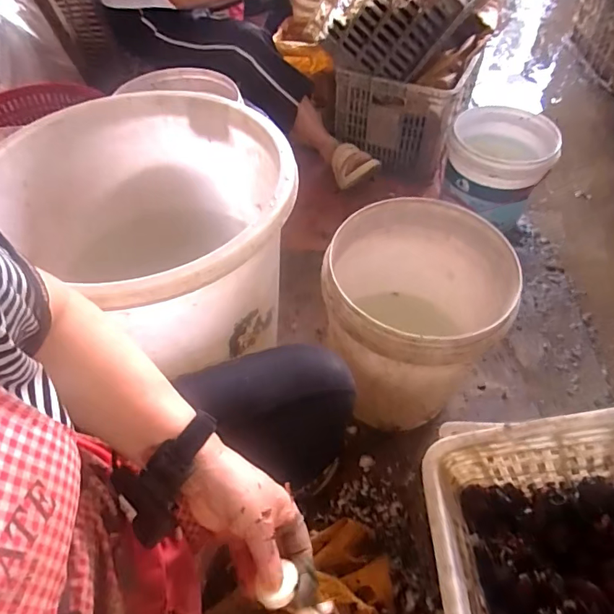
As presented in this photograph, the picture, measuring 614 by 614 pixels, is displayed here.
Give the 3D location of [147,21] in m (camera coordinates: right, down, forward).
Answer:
(-0.445, -0.794, 1.289)

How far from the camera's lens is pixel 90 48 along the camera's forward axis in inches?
58.14

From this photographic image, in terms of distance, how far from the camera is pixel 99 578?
359mm

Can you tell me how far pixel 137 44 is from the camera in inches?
54.12

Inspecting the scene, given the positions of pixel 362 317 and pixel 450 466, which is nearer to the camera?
pixel 450 466

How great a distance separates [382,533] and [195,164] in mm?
755

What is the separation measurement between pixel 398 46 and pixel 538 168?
17.88 inches

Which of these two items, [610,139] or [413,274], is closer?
[413,274]

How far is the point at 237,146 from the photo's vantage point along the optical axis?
2.680ft

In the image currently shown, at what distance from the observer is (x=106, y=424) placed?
1.247 feet

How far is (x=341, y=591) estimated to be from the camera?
0.633 metres

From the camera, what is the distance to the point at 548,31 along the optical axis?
7.057 feet

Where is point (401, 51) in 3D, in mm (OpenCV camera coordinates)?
(236, -641, 1161)

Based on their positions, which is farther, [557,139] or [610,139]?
[610,139]

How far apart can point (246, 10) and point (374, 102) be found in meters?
0.662

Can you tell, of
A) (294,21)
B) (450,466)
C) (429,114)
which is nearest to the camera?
(450,466)

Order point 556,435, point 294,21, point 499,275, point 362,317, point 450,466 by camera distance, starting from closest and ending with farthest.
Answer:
point 556,435 → point 450,466 → point 362,317 → point 499,275 → point 294,21

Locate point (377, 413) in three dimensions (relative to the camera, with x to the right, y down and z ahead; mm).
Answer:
(134, 203, 884)

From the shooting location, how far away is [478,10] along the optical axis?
4.353 ft

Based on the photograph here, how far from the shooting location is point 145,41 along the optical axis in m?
1.353

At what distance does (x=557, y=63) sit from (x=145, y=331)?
7.250 feet

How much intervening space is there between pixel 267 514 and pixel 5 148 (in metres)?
0.672

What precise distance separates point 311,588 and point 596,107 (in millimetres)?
1918
